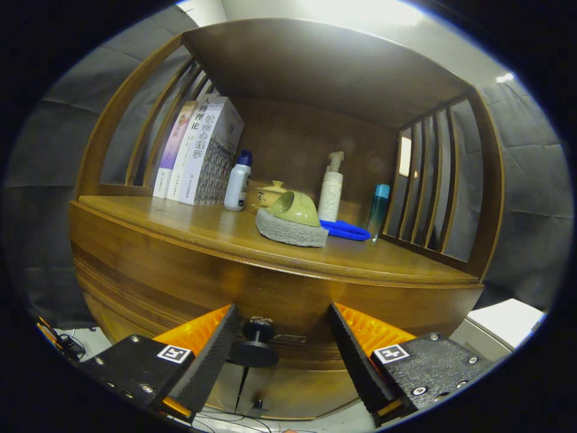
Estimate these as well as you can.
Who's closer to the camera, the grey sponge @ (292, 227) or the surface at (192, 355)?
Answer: It's the surface at (192, 355).
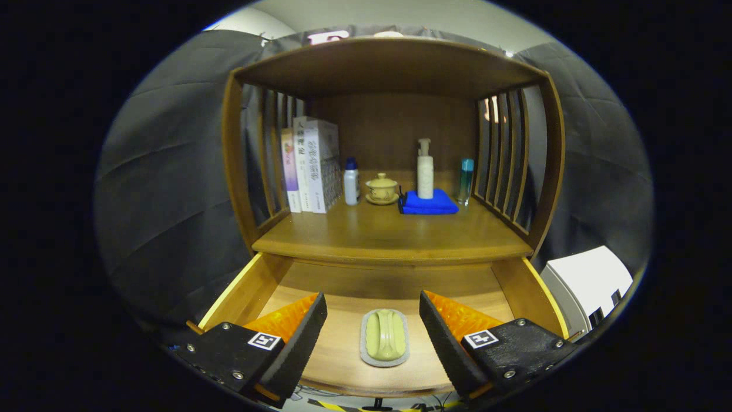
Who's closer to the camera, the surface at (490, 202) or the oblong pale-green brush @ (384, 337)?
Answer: It's the oblong pale-green brush @ (384, 337).
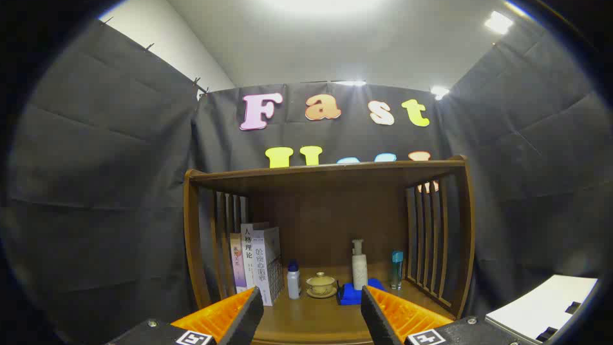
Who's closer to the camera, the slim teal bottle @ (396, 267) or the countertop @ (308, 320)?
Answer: It's the countertop.
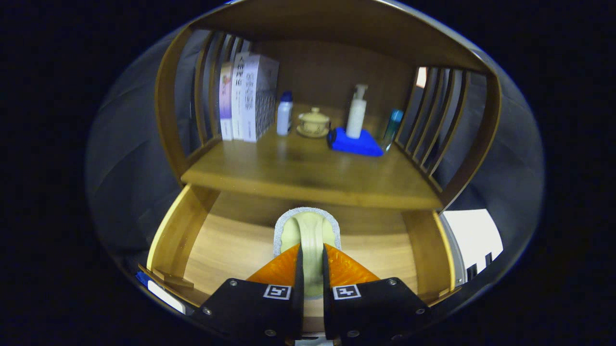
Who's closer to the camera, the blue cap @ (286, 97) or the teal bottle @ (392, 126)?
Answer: It's the blue cap.
